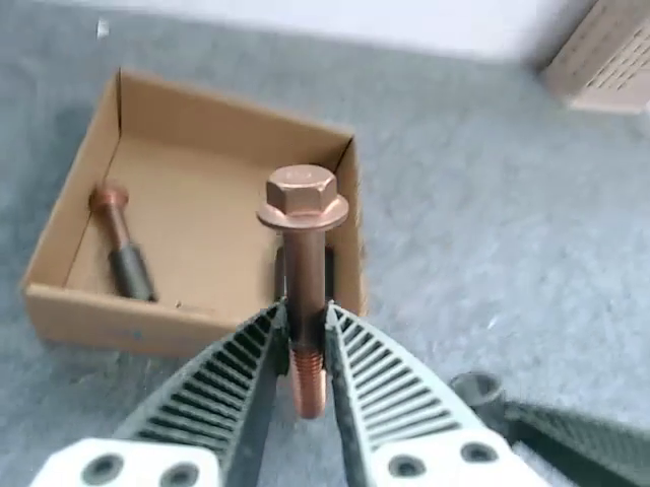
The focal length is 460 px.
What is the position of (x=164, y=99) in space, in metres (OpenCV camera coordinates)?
(-0.099, -0.088, 0.284)

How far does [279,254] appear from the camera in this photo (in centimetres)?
29.4

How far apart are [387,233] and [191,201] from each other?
0.14m

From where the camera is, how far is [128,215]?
276 mm

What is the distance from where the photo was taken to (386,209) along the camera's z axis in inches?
13.77

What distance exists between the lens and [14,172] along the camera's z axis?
27.3 cm

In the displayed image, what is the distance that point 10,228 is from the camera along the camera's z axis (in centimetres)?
25.4

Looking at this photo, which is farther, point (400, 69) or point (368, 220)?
point (400, 69)

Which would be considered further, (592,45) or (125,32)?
(592,45)

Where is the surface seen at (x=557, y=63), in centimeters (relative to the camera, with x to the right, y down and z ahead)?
(26.2, -20.2, 51.9)

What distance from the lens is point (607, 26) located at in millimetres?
454

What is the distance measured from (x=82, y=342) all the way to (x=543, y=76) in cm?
53.9

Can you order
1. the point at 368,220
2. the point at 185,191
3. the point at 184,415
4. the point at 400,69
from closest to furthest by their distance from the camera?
the point at 184,415, the point at 185,191, the point at 368,220, the point at 400,69

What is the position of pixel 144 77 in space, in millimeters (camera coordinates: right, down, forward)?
(-109, -99, 278)

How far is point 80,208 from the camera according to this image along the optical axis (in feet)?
0.84

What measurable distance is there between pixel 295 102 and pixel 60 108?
17.3 centimetres

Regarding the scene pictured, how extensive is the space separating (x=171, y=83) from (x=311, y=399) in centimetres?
22.7

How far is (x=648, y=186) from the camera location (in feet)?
1.57

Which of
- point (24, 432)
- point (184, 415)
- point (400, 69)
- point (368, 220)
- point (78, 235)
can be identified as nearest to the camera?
point (184, 415)

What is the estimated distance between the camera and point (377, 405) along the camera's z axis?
9.1 centimetres

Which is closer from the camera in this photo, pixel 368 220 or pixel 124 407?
pixel 124 407

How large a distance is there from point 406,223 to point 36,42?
0.30 meters

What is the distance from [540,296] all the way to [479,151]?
0.15 metres
